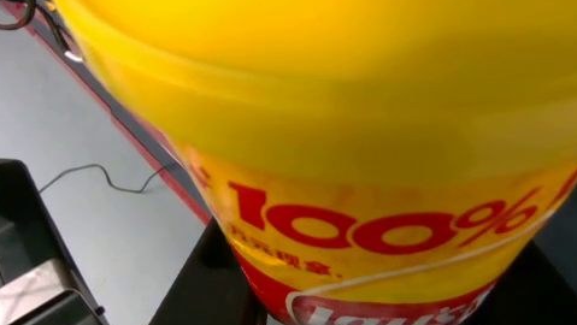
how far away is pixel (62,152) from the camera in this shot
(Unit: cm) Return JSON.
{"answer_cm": 177.2}
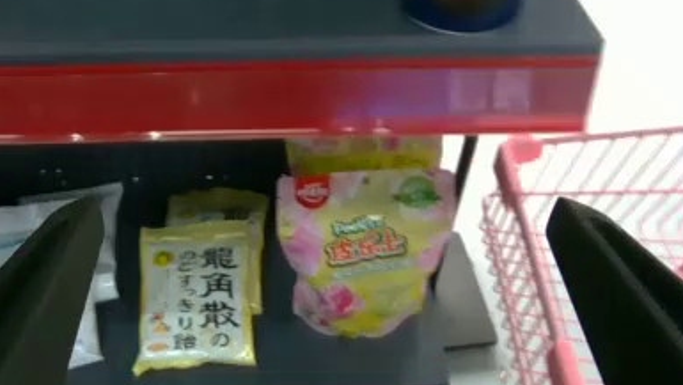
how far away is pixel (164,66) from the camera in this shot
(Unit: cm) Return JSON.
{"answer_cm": 28.8}
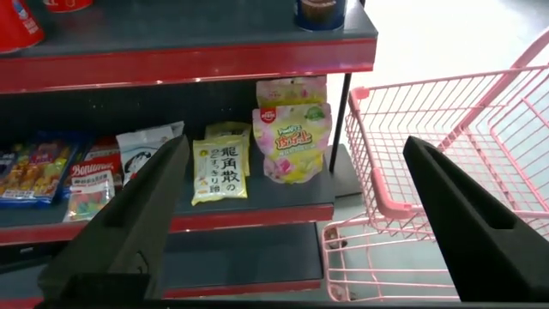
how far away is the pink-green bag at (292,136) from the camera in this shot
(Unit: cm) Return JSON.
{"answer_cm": 62.2}
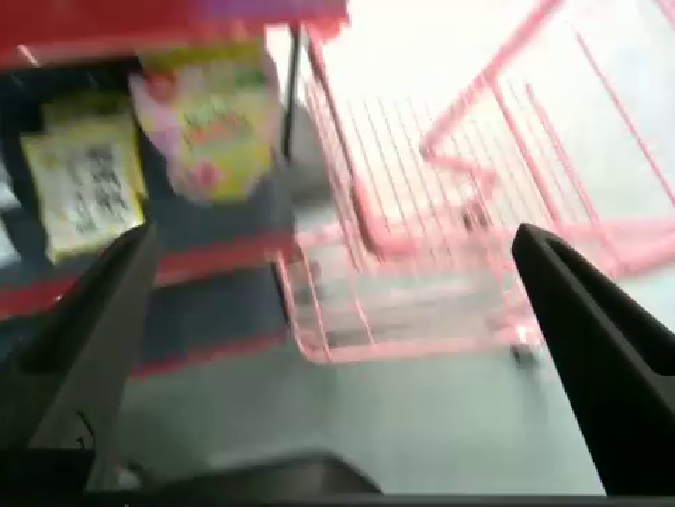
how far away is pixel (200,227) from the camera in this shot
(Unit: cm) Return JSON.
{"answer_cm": 65.6}
